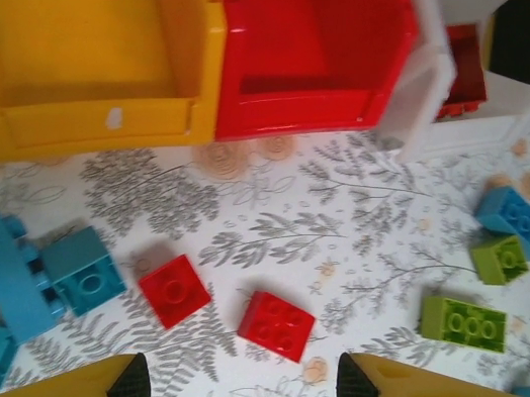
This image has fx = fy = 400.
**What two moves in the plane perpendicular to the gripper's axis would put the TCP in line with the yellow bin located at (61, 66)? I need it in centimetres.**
left by 10.8, up by 5.7

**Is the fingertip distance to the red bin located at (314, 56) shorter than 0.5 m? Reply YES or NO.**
YES

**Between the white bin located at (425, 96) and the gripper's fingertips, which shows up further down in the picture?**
the gripper's fingertips

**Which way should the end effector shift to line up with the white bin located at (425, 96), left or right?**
right

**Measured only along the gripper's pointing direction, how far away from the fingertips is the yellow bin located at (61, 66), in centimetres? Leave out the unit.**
18.5

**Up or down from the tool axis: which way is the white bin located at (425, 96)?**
up

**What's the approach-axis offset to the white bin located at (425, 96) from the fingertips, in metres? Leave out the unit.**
0.192

